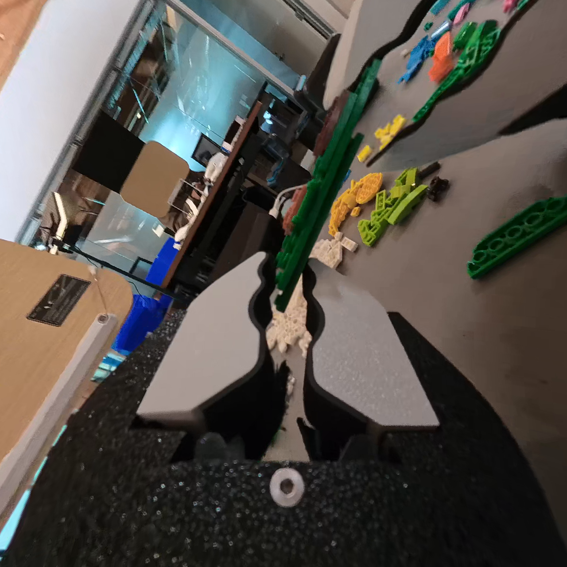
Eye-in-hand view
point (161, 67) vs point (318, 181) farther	Point (161, 67)
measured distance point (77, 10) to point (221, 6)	1.89 m
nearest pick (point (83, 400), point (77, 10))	Point (83, 400)
